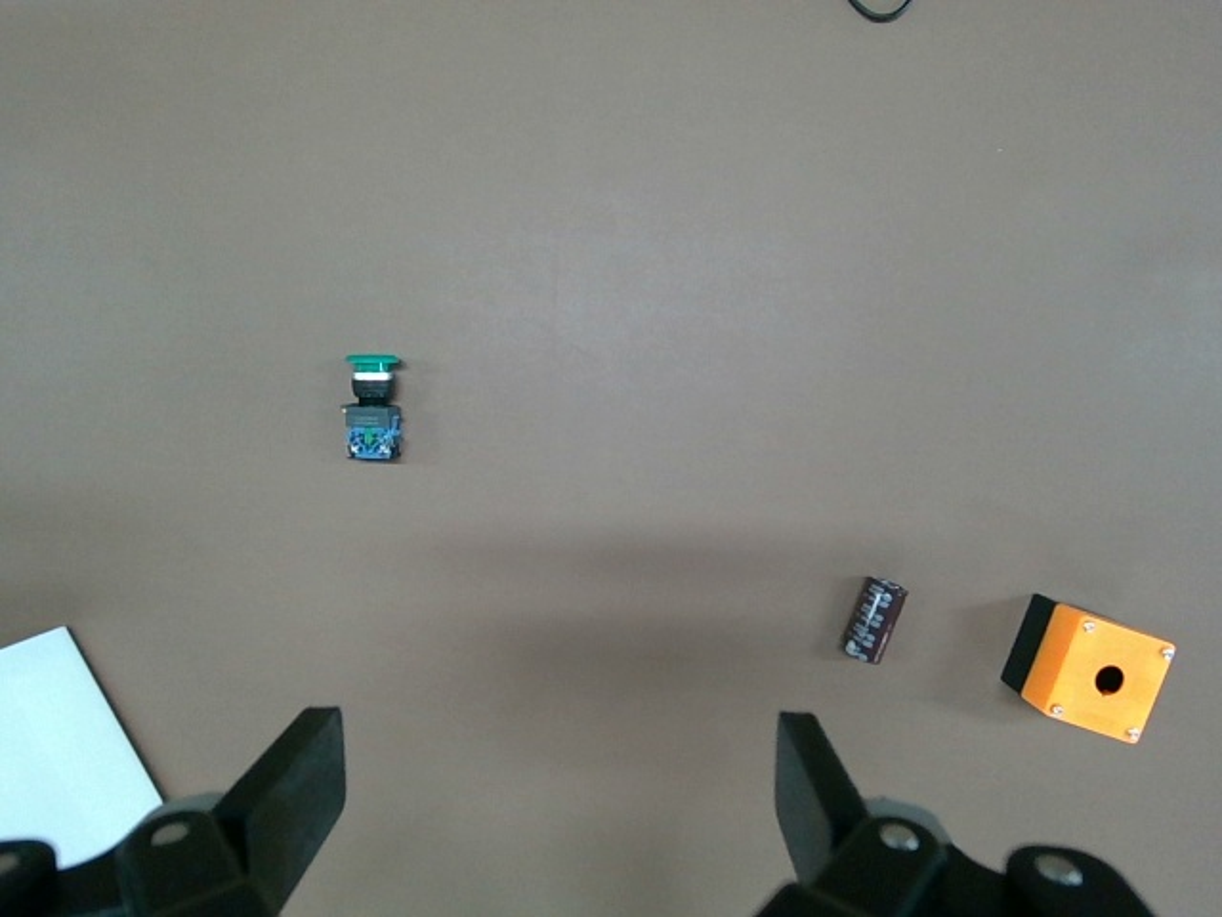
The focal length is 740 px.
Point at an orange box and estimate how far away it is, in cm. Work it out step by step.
Position in the image: (1093, 673)
Edges: (1067, 720), (1105, 618)
Span in the image = sqrt((1105 - 1067)^2 + (720 - 618)^2) = 109 px
Real span ≈ 7.8 cm
Distance from the camera = focal length * real span / span in the image = 740 * 7.8 / 109 = 53.0 cm
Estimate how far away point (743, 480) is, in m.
0.575
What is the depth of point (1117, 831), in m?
0.597
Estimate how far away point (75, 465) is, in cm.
58.0
